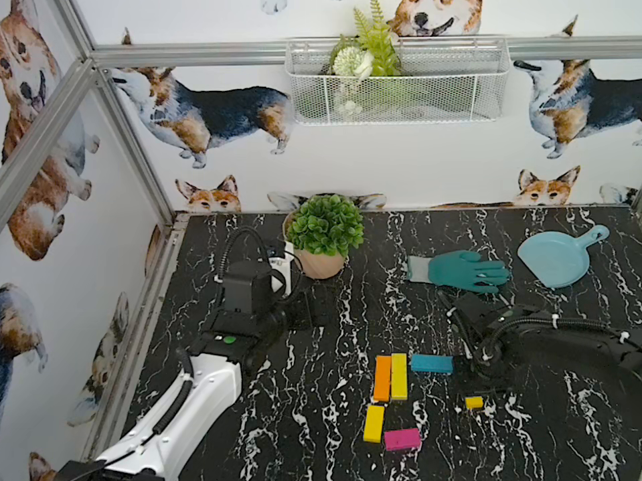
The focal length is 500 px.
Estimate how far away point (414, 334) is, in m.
1.017
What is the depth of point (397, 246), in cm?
117.2
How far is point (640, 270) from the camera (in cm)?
112.0
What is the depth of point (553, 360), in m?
0.625
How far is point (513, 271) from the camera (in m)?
1.119
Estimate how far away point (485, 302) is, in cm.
107.0
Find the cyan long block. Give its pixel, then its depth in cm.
(442, 364), 94.6 cm
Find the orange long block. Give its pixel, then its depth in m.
(382, 368), 0.960 m
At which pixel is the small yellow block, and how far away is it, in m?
(375, 416), 0.900 m
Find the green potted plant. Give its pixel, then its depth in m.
(321, 237), 0.972 m
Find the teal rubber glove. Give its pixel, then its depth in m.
(471, 271), 1.102 m
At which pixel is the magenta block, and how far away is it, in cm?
(401, 439), 87.7 cm
